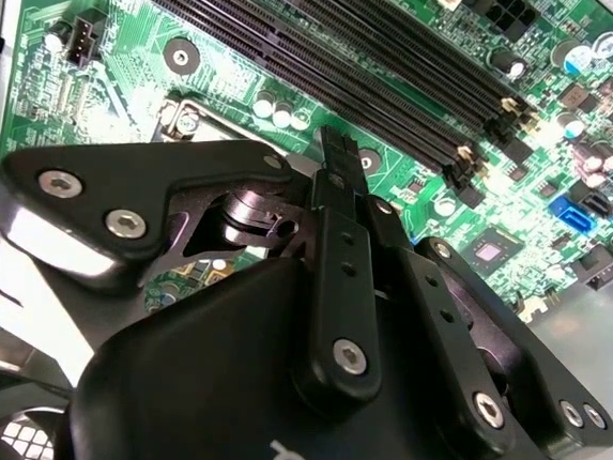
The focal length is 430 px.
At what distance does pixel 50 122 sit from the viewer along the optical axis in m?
0.156

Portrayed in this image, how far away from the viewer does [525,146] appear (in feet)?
0.449

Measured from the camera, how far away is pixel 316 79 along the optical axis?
140 millimetres

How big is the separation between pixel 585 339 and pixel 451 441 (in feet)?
0.608

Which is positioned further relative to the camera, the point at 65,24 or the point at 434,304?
the point at 65,24

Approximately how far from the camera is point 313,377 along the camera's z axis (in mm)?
65

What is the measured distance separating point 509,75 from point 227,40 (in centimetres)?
8.8

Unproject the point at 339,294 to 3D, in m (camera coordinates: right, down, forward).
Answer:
(0.006, 0.012, 0.082)

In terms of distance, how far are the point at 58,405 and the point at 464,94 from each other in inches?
7.84

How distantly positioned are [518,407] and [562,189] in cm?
10.5

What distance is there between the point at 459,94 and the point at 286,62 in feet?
0.191

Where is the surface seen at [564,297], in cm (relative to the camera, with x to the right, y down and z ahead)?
(12.5, 3.3, 20.6)

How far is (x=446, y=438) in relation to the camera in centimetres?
7.2

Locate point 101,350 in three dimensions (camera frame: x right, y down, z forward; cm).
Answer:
(-3.0, 1.7, 6.0)

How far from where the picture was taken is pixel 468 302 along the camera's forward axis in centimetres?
11.8

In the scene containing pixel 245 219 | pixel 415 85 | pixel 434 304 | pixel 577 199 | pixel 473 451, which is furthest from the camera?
pixel 577 199

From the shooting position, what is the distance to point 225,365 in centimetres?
6.5

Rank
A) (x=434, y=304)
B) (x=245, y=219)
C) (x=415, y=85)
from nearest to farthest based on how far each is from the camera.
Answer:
(x=434, y=304) < (x=245, y=219) < (x=415, y=85)

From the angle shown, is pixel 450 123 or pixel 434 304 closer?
pixel 434 304

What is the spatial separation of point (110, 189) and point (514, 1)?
4.61 inches

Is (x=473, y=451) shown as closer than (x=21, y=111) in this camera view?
Yes

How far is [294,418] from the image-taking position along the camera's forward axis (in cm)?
6.3

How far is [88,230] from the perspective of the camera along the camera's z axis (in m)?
0.069
